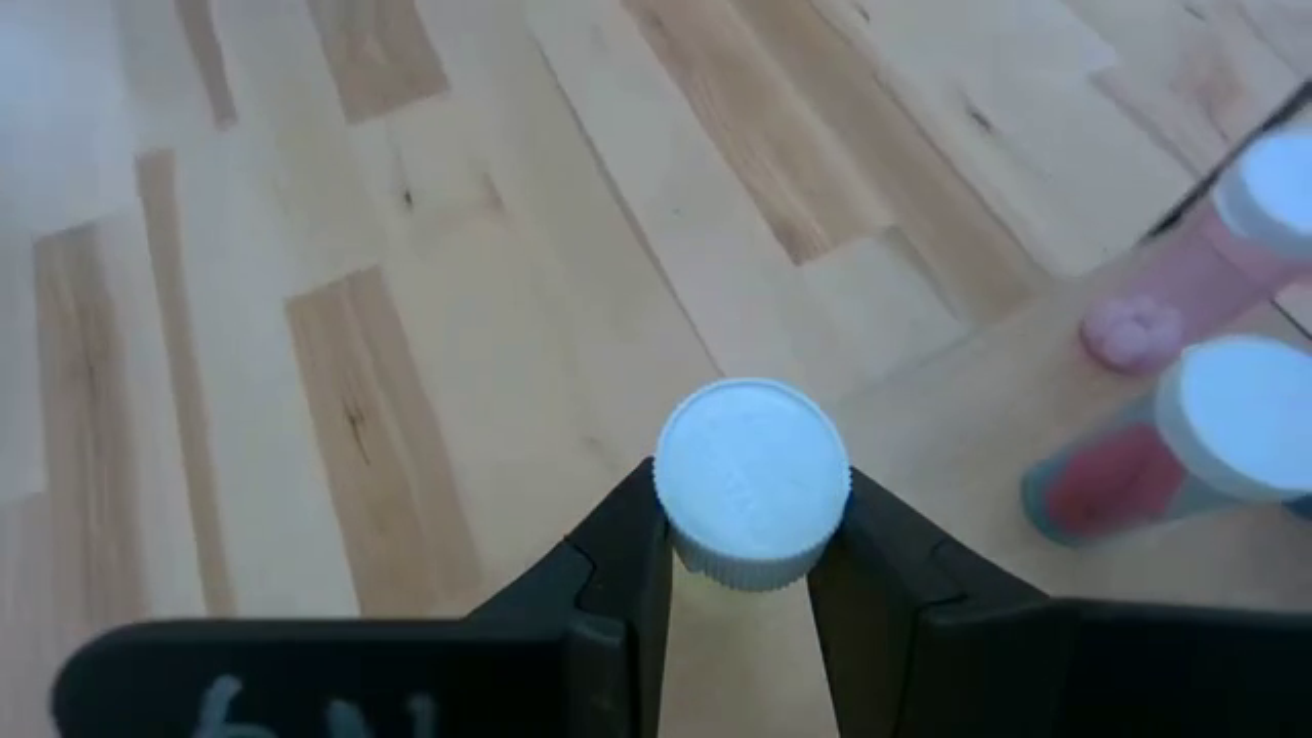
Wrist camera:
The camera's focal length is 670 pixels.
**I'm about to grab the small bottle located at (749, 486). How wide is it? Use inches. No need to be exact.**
Around 1in

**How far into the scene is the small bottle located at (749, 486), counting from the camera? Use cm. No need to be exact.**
Around 9cm

